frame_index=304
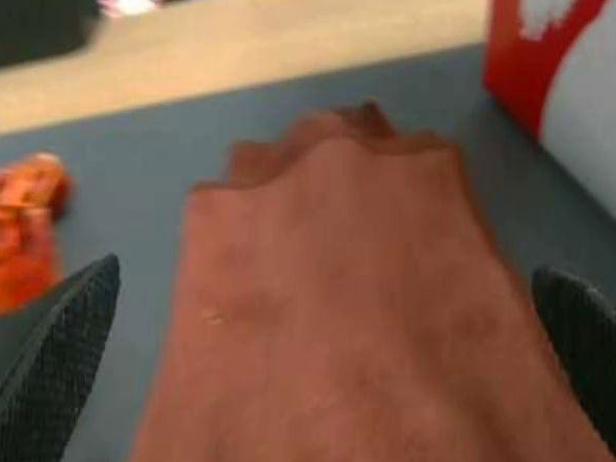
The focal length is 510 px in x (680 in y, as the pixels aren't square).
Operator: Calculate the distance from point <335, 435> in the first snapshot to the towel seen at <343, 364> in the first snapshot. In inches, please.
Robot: about 0.8 in
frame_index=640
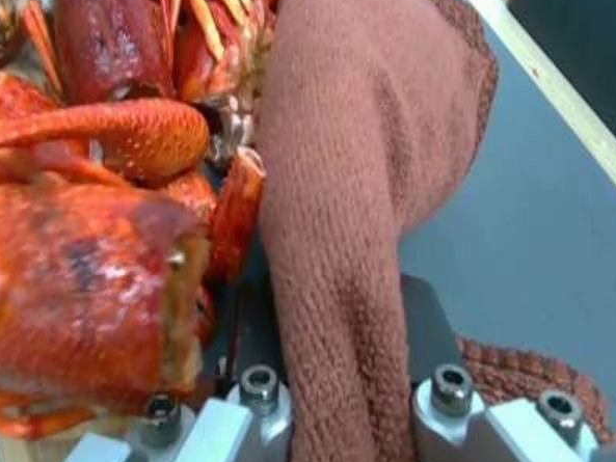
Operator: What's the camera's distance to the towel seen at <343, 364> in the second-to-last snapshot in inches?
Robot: about 6.3 in
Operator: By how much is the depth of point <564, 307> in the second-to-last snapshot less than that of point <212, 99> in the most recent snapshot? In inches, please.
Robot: 1.1 in
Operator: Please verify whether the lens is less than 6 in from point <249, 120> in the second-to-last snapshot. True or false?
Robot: false
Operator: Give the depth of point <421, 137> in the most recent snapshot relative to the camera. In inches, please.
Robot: about 5.4 in
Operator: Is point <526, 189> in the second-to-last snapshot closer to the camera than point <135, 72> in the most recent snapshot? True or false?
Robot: false
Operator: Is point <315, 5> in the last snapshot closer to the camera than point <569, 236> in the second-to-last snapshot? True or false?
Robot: true
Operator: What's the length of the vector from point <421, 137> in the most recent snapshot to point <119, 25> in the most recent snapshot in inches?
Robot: about 3.2 in
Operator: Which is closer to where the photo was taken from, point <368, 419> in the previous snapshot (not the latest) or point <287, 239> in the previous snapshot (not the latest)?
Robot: point <368, 419> in the previous snapshot (not the latest)
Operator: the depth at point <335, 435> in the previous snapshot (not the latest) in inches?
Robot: about 5.6 in
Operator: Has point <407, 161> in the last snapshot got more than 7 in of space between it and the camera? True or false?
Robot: false
